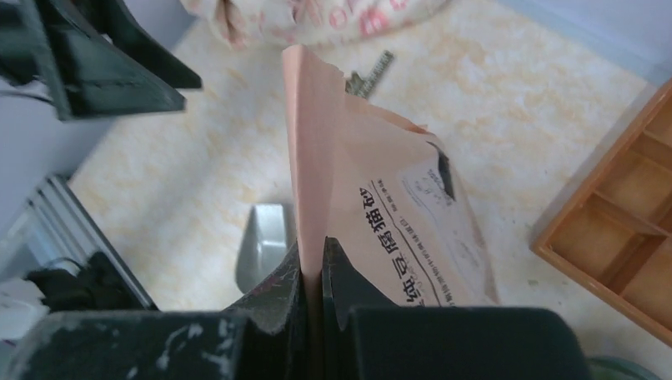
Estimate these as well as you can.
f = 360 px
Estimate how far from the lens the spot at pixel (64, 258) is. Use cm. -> 65.6 cm
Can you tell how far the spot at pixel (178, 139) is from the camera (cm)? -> 63.7 cm
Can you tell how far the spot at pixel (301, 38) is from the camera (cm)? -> 57.8 cm
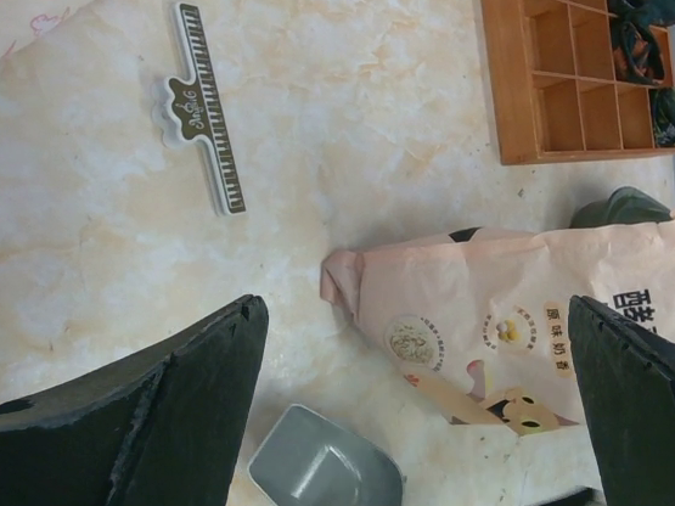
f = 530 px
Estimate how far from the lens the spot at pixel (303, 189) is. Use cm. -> 42.3 cm
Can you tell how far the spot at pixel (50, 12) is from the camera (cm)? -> 31.3 cm
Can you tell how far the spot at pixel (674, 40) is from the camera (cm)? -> 81.4 cm
